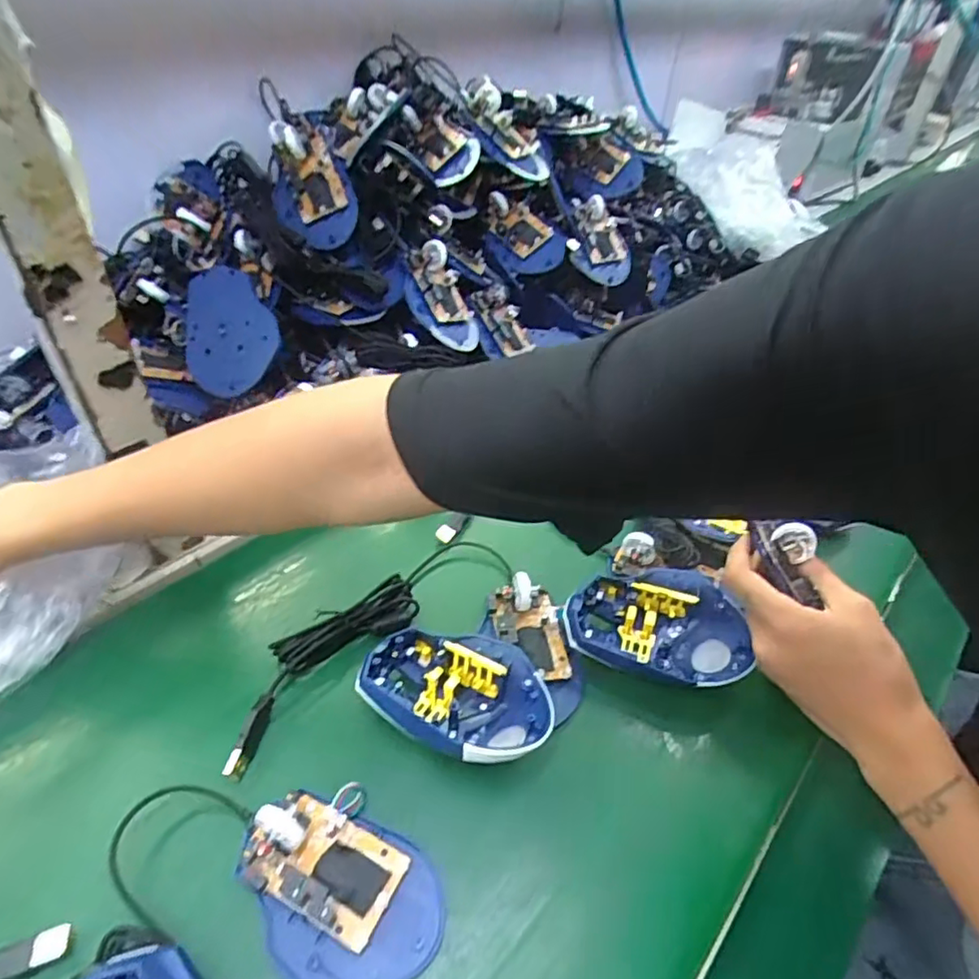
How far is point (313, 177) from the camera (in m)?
0.54
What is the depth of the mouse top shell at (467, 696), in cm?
37.0
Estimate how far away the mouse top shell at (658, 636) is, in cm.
41.1
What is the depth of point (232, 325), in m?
0.49
